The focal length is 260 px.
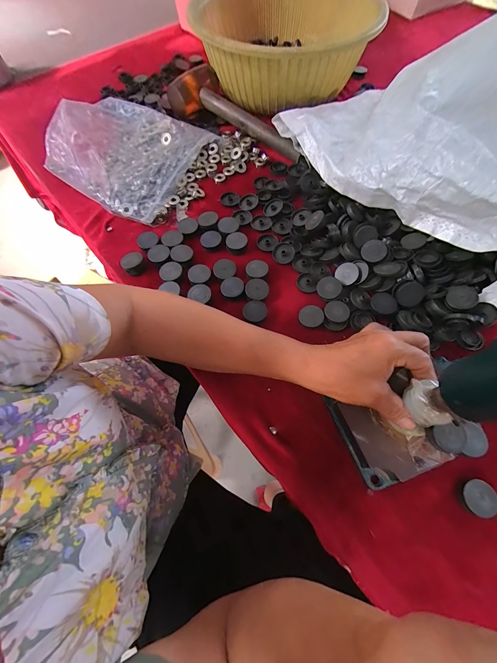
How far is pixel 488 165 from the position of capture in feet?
0.94

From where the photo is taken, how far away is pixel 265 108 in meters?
0.52

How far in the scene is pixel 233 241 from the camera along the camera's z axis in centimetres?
40.4

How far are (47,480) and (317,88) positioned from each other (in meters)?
0.68

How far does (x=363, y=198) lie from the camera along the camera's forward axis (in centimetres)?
36.3

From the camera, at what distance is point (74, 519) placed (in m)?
0.21

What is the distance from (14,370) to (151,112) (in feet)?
1.89

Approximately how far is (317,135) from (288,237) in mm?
166

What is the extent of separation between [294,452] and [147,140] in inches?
22.83

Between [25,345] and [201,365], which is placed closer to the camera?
[25,345]

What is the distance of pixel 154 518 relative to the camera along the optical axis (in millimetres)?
326

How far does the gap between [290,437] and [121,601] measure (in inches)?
8.08

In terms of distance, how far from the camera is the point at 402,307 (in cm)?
35.2

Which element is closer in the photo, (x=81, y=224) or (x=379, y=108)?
(x=379, y=108)

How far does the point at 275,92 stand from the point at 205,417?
923 mm

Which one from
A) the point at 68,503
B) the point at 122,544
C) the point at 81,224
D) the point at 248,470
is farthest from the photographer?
the point at 248,470

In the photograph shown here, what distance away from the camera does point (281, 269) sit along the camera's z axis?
39.6 centimetres

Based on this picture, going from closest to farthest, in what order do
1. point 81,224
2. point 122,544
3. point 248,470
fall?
point 122,544 < point 81,224 < point 248,470

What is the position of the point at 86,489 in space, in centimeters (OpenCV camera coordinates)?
(-13.4, 13.0, 21.8)

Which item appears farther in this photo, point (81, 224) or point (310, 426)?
point (81, 224)

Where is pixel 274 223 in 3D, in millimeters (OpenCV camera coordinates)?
(43, -176, 428)

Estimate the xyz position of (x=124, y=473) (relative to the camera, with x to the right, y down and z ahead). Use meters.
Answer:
(-0.122, 0.141, 0.261)

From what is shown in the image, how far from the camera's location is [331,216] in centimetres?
39.5
